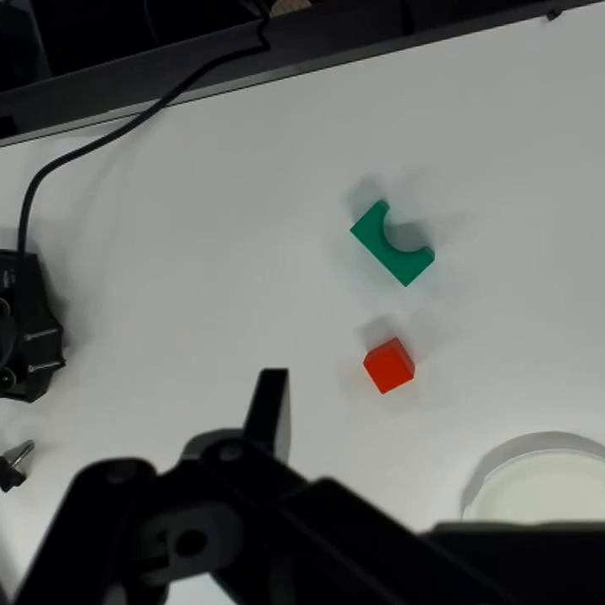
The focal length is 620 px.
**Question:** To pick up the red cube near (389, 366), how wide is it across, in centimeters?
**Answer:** Looks like 3.6 centimeters.

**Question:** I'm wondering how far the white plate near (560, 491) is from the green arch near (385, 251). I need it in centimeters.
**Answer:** About 24.4 centimeters.

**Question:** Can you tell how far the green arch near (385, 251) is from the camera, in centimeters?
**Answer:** Roughly 45.4 centimeters.

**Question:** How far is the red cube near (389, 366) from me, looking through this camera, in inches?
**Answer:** Its depth is about 18.7 inches.

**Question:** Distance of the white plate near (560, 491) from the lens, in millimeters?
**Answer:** Estimated at 499 millimeters.

